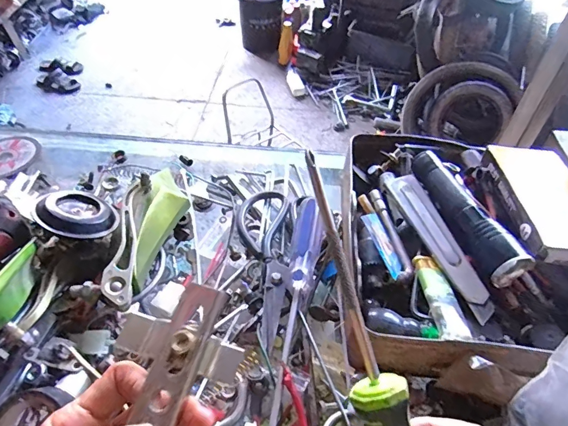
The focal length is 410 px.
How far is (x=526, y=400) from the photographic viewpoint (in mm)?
274

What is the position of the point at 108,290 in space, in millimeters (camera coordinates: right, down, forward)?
(-139, 62, 326)

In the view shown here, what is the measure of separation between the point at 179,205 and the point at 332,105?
7.165 ft

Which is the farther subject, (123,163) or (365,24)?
(365,24)

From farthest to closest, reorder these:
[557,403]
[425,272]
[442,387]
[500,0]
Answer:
[500,0]
[425,272]
[442,387]
[557,403]

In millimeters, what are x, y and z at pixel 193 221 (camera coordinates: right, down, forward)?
(-94, 9, 431)

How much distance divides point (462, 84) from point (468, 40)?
0.372m

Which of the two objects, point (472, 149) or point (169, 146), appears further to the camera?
point (169, 146)

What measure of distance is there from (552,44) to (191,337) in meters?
2.478

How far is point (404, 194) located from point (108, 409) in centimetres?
30.3

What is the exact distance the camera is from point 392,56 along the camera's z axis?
8.373ft

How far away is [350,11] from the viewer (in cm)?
261.1

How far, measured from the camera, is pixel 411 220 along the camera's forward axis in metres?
0.384

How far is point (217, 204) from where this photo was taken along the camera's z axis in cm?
45.6

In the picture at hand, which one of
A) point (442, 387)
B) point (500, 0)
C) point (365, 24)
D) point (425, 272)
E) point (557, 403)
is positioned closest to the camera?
point (557, 403)

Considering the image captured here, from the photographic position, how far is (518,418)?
276 millimetres

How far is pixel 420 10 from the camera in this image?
2.233 meters

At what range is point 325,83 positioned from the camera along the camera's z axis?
8.421ft

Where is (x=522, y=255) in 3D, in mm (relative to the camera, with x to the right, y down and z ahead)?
(185, 33, 321)

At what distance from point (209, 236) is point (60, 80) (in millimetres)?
2558

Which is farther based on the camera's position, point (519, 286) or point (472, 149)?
point (472, 149)

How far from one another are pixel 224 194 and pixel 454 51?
87.74 inches

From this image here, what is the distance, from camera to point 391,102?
7.854 ft
